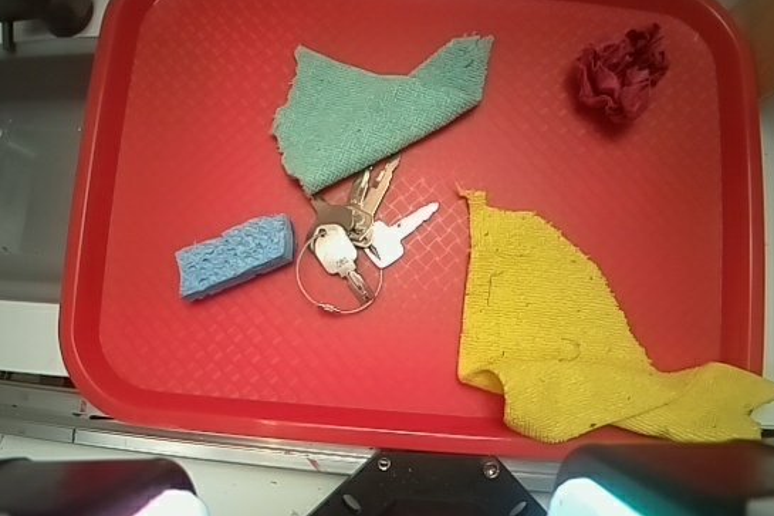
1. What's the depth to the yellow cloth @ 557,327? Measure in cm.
approx. 27.1 cm
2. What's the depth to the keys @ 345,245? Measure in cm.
approx. 27.8 cm
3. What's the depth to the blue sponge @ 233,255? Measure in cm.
approx. 27.2 cm
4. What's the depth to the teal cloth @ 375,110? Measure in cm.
approx. 28.3 cm
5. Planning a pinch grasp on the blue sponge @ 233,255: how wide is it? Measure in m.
approx. 0.031 m
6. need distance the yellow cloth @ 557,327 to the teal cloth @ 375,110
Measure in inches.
approx. 6.7 in
